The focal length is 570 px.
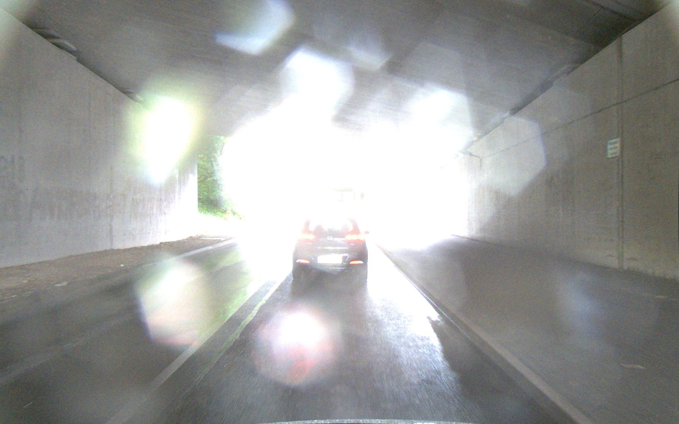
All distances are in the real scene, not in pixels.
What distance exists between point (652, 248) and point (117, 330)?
10.7m

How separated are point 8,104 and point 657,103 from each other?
46.0 ft

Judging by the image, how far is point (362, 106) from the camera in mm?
22669

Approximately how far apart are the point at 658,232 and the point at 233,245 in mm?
16968

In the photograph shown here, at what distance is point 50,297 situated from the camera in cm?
959

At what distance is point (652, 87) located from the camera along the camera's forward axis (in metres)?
12.1

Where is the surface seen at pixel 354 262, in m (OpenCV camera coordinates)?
(0.20, 1.11, 12.25)

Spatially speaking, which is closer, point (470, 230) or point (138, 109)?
point (138, 109)

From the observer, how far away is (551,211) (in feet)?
58.3

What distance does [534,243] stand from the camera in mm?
19525

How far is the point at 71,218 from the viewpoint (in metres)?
15.7

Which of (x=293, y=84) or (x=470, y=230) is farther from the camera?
(x=470, y=230)

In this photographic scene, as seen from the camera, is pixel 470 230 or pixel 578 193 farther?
pixel 470 230

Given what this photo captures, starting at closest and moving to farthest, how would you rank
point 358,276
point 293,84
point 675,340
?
point 675,340 < point 358,276 < point 293,84

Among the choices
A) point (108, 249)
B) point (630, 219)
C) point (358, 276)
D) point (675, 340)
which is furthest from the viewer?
point (108, 249)

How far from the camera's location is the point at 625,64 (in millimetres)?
13317

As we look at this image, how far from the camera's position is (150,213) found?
22.2 metres

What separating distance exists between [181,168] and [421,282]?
58.6 feet

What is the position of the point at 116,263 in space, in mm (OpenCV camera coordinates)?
(-6046, 1377, 15136)

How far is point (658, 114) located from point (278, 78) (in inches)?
450

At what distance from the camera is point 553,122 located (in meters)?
17.7

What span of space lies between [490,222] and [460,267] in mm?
11299

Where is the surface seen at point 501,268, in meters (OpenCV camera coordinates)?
(3.82, 1.40, 13.94)
